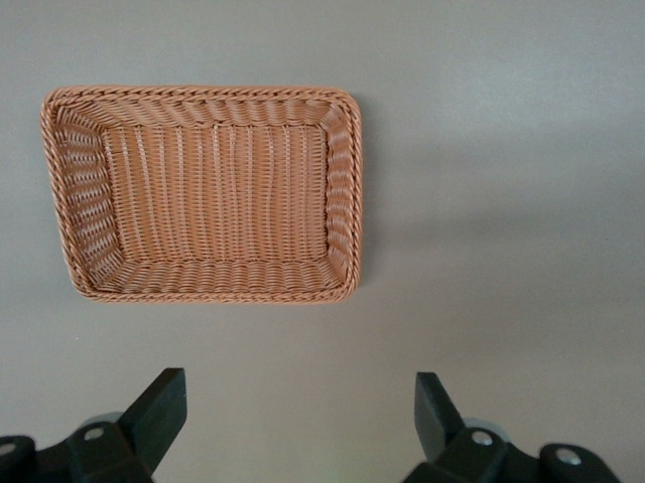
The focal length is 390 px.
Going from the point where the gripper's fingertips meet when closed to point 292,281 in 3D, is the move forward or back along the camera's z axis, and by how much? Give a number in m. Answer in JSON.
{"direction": "forward", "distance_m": 0.329}

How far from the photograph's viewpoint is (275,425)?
592 mm

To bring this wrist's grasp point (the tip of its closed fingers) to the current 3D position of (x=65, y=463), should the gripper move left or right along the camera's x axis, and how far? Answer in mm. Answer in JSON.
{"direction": "left", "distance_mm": 56}

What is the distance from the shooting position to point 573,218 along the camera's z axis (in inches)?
20.47

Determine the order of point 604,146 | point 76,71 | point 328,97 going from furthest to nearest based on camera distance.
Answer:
point 604,146, point 76,71, point 328,97

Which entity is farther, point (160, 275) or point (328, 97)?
point (160, 275)

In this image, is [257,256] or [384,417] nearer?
[257,256]

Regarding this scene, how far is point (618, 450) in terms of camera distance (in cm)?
61.8

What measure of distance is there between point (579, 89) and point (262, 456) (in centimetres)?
67.9

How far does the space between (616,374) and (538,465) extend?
2.080ft

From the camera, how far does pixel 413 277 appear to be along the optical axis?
53.6cm

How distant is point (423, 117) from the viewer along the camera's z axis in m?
0.482

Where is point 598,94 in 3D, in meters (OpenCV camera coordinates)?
(0.338, -0.189, 0.480)

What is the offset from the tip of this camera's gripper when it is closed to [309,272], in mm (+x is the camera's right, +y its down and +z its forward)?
(-10, -28, 342)

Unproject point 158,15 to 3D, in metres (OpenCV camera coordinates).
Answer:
(-0.193, -0.266, 0.447)

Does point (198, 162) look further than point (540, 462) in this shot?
Yes

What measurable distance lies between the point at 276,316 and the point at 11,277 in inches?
14.22

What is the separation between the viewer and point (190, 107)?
0.432 m

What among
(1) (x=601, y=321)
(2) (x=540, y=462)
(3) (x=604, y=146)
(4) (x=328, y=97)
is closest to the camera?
(2) (x=540, y=462)

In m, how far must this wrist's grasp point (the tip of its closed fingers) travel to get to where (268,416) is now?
0.473

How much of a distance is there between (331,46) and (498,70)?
0.672 feet

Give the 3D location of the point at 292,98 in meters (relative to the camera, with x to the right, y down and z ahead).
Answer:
(-0.035, -0.158, 0.415)

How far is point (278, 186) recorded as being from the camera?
19.43 inches

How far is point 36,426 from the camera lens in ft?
1.912

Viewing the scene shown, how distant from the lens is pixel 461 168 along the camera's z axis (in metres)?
0.499

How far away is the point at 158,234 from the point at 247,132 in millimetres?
177

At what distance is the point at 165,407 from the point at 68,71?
48.9cm
